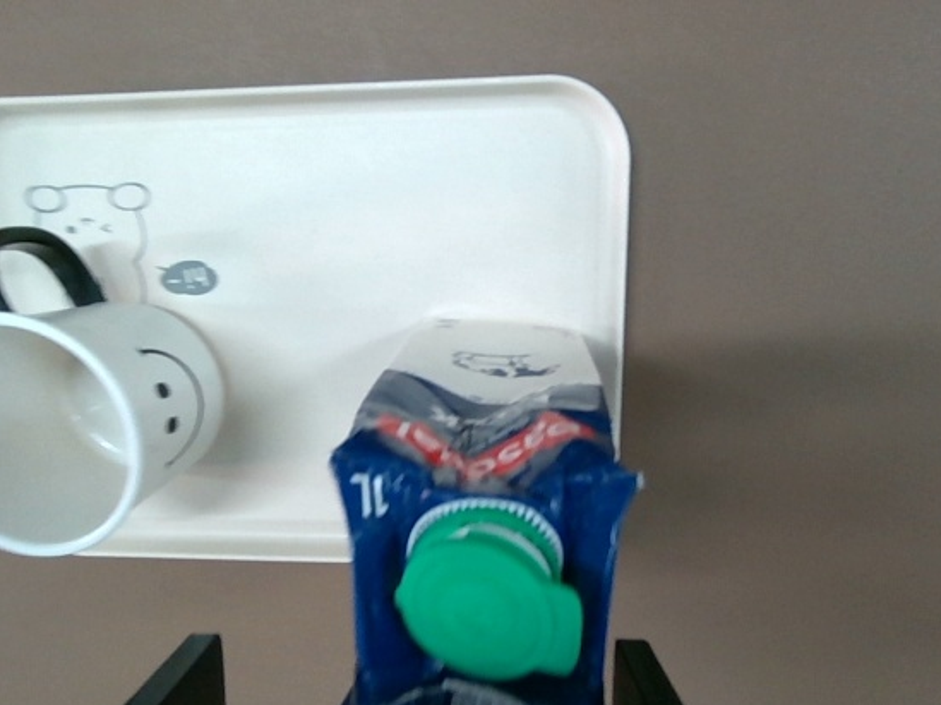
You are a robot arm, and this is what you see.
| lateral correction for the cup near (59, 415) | left |
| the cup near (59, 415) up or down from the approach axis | up |
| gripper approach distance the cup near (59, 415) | 15.7cm |
